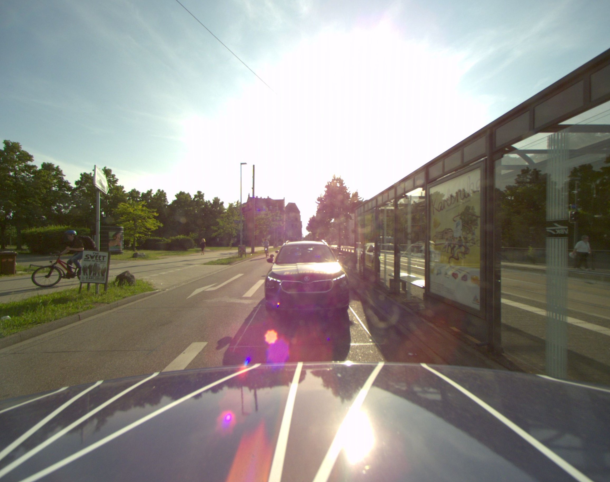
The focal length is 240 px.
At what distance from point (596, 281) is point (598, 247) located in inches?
685

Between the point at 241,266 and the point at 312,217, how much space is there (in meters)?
20.0

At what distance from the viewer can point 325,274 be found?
16.5 ft

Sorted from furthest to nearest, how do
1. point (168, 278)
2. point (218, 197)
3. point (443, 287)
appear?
point (218, 197), point (168, 278), point (443, 287)

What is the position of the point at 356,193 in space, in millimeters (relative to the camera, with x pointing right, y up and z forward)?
(3510, 3263, 16644)

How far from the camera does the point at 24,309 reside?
17.6ft

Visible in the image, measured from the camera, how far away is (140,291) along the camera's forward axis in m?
7.64

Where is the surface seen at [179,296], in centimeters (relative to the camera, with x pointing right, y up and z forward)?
(-403, -177, 757)

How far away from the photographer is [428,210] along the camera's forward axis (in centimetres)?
392

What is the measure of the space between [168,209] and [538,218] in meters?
61.6

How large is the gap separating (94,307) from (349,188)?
15.4m

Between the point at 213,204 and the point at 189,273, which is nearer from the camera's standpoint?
the point at 189,273

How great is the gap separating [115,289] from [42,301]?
58.7 inches

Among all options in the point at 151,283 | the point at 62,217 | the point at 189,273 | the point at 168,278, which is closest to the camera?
the point at 151,283

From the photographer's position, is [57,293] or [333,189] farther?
[333,189]

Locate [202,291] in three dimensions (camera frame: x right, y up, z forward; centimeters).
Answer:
(-354, -173, 820)

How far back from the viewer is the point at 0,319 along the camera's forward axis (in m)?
4.75

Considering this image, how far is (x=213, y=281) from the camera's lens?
33.0ft

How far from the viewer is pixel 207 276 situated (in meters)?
11.6

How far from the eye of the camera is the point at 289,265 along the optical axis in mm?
6744

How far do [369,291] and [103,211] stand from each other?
155 ft

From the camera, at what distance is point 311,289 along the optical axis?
13.9ft
